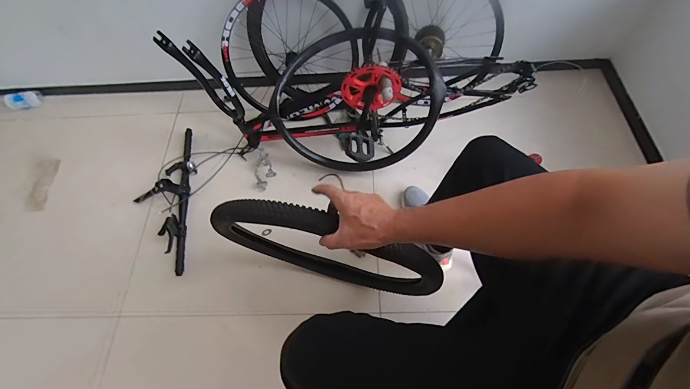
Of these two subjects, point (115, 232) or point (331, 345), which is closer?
point (331, 345)

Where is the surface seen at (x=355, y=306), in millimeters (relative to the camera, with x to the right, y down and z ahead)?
(33, 337, 989)

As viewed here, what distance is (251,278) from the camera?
40.80 inches

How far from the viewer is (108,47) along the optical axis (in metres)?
1.289

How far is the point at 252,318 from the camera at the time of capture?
0.964 m

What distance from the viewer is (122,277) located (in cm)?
105.9

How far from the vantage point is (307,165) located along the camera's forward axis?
115.7cm

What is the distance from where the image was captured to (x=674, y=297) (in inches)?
14.42

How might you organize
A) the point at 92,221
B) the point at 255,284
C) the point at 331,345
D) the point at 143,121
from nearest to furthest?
the point at 331,345
the point at 255,284
the point at 92,221
the point at 143,121

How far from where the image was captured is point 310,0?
0.995m

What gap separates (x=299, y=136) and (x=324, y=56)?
29.3 cm

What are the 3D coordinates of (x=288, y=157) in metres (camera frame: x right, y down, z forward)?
(-0.206, -0.133, 1.187)

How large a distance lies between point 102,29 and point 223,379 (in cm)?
130.6

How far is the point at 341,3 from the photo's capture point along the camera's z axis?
1011 mm

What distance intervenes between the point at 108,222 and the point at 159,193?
24.1 cm

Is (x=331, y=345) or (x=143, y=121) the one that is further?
(x=143, y=121)

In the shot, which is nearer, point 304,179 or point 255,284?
point 255,284

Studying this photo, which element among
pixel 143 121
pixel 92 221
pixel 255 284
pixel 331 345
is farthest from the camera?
pixel 143 121

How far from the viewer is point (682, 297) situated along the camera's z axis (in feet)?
1.187

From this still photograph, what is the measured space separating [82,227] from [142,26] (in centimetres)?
73.1

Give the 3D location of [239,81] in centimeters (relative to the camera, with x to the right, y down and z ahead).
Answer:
(-38.2, -41.2, 119.0)

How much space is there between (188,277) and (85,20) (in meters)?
1.022

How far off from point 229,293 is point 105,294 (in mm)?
408
